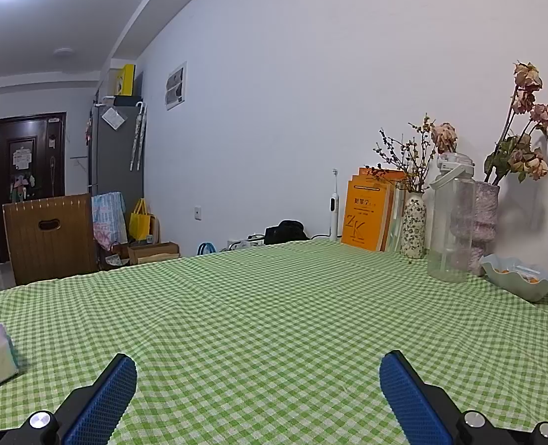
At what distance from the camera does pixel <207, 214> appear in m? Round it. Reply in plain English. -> 1.9 meters.
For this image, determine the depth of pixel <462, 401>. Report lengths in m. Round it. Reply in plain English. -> I'd say 0.2 meters.
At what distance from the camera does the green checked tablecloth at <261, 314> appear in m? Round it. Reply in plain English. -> I'd estimate 0.4 meters.
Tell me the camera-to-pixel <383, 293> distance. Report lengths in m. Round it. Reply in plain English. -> Looks like 0.5 meters.
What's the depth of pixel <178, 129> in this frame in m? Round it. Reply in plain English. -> I'd say 2.2 meters.
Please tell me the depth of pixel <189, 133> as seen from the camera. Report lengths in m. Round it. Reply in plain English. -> It's roughly 2.1 meters from the lens.
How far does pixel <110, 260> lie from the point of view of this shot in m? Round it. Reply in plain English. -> Pixel <110, 260> sits about 2.3 meters away.
